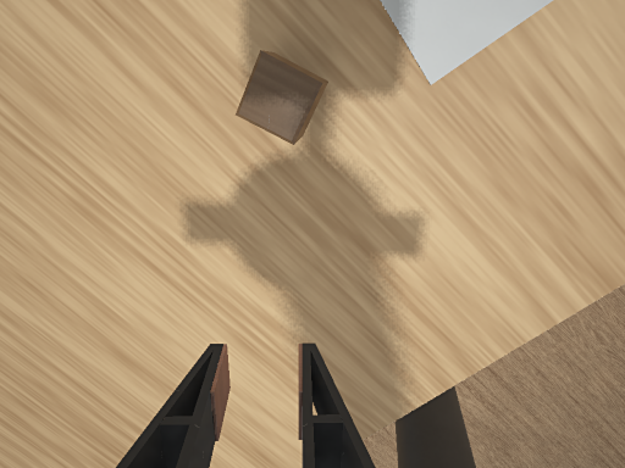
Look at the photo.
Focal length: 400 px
Which way must you shift to be aligned with pixel (27, 296): left or right? Answer in JSON. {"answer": "left"}
What is the remaining forward travel for the fingers to reach pixel (27, 296), in centimetres? Answer in JSON. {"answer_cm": 13.9}
Do we move right or left to line up with pixel (1, 344)? Answer in JSON. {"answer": "left"}
